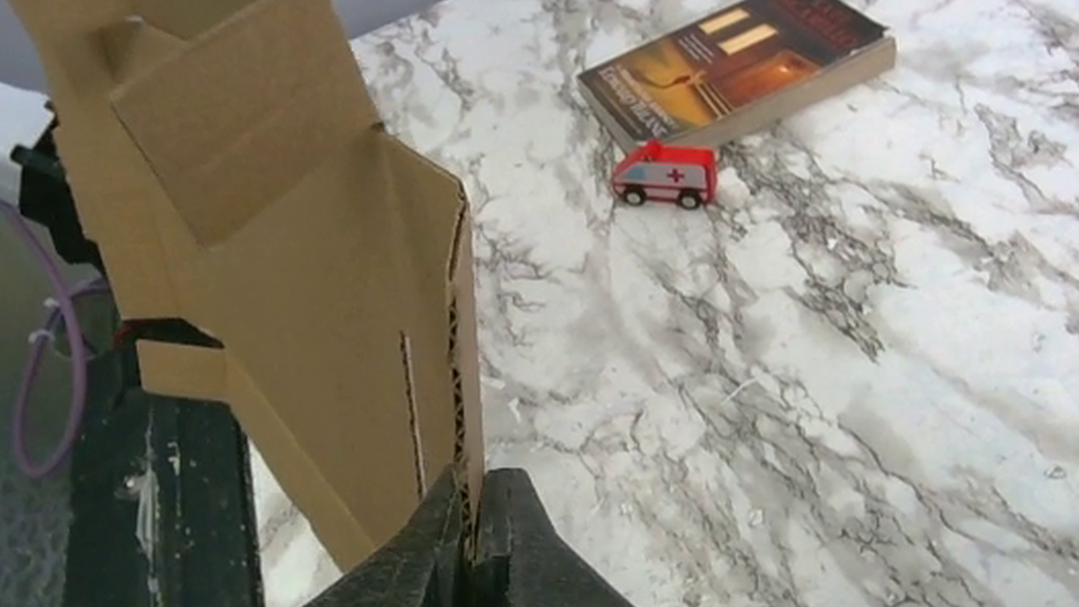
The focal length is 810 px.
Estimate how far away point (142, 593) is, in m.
0.488
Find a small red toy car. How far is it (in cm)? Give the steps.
Position in the image: (659, 172)
Endpoints: (617, 170), (716, 179)
Size in pixels = sqrt((716 - 617)^2 + (179 - 170)^2) = 99 px
Physical size ≈ 6.7 cm
Depth = focal length * physical size / size in pixels = 810 * 6.7 / 99 = 54.8 cm
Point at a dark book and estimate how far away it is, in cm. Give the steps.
Position in the image: (785, 50)
Endpoints: (608, 128), (861, 15)
Size in pixels = sqrt((861 - 608)^2 + (128 - 15)^2) = 277 px
Physical size ≈ 20.1 cm
Depth = focal length * physical size / size in pixels = 810 * 20.1 / 277 = 58.8 cm
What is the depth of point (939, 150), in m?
0.521
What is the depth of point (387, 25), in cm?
78.1
